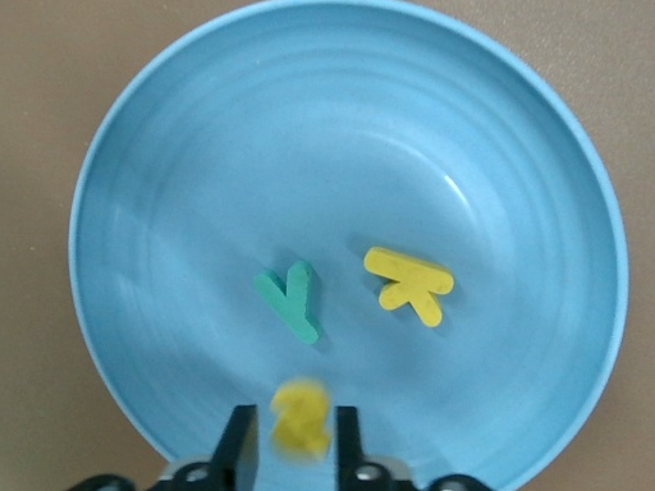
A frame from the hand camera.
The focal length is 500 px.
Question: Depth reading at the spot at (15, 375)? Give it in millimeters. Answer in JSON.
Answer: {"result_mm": 242}

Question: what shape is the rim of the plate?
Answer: round, a circle

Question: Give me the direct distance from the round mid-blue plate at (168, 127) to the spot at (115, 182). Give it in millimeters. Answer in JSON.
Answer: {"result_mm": 30}

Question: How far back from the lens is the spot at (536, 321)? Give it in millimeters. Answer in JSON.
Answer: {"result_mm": 177}

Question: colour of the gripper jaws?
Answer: black

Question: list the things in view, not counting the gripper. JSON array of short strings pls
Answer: ["plate", "letter Y", "letter K", "blurry object between the gripper jaws", "brown surface"]

